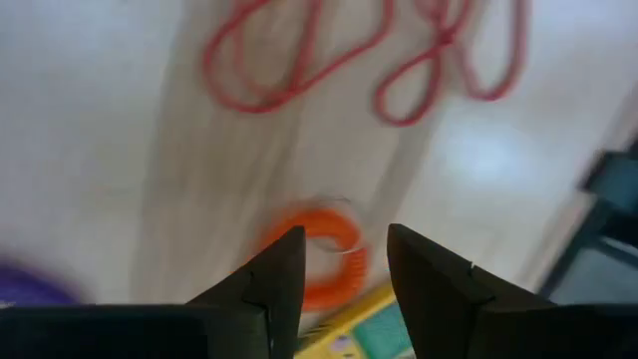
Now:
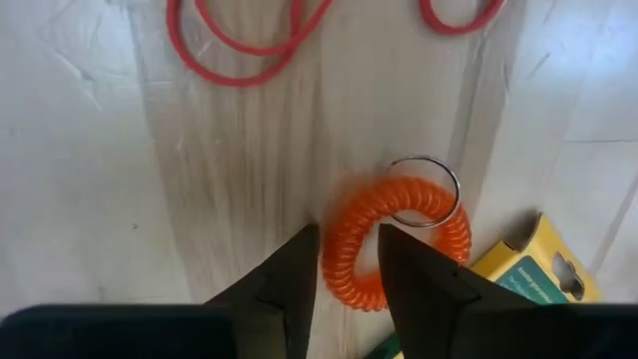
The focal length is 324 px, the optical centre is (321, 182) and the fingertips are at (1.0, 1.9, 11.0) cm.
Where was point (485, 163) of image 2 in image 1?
[390, 214]
